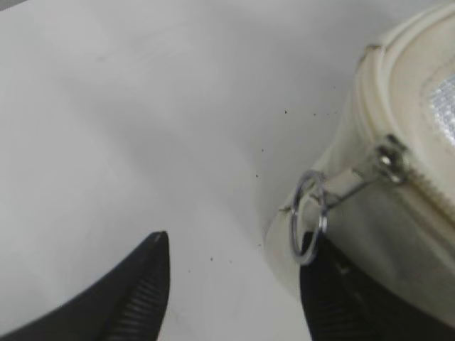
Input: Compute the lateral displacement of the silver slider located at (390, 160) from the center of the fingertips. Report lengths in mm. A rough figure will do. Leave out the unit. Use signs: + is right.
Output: 35
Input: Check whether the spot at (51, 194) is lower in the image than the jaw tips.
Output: no
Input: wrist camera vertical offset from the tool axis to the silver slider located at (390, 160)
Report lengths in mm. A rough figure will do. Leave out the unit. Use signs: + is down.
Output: -44
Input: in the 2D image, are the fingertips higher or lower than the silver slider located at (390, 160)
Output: lower
